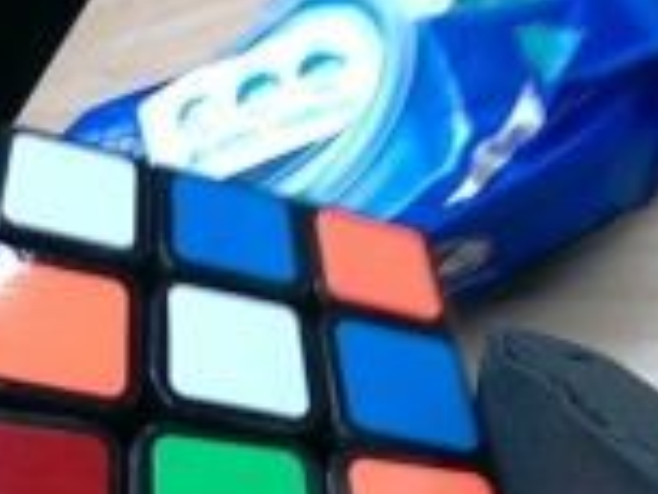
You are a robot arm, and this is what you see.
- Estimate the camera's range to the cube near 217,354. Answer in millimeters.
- Around 96 millimeters.
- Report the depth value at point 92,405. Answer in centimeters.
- About 8 centimeters from the camera.
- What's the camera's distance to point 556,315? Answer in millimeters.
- I'd estimate 230 millimeters.
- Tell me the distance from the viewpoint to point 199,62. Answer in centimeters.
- Depth: 41 centimeters.
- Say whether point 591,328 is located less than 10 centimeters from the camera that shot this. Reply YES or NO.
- NO.
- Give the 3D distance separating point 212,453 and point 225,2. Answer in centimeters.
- My estimate is 37 centimeters.
